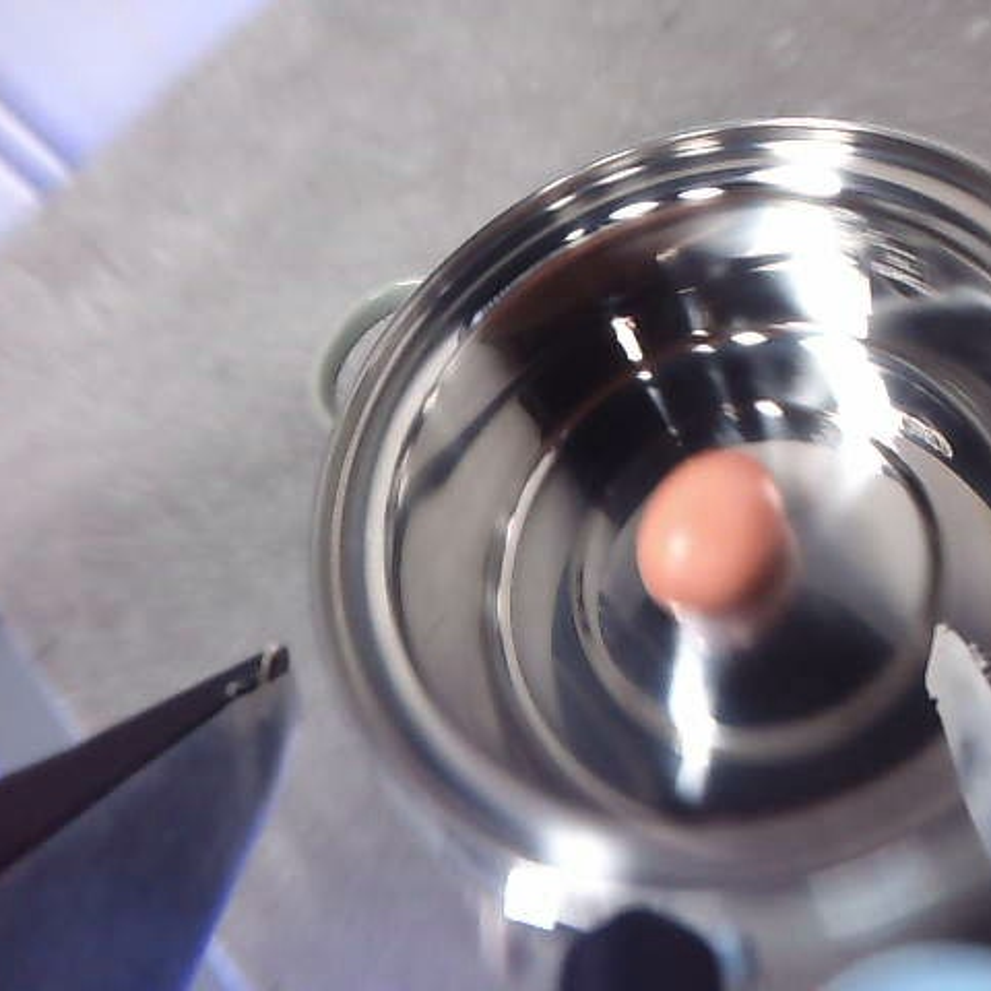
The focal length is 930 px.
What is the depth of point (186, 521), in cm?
48.8
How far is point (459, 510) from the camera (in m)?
0.329
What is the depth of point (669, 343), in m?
0.362
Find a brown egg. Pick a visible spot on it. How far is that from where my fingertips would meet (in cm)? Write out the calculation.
Where the fingertips would meet: at (624, 672), depth ≈ 13.4 cm
Brown egg: at (713, 537), depth ≈ 29.6 cm
Ahead = object depth - fingertip depth = 29.6 - 13.4 = 16.2 cm
Right of the fingertips ≈ 2.8 cm
Down from the fingertips ≈ -1.2 cm
Distance = √(ahead² + right² + down²) = √(16.2² + 2.8² + (-1.2)²) = 16.5 cm
